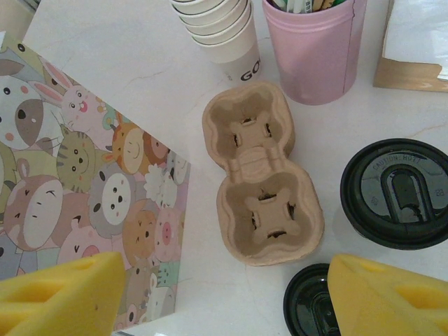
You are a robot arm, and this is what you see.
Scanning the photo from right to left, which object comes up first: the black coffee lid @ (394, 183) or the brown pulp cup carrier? the black coffee lid
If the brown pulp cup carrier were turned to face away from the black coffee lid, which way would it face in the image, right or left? left
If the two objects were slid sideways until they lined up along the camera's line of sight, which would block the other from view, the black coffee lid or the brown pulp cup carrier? the black coffee lid
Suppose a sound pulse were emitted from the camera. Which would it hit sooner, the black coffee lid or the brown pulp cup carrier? the black coffee lid
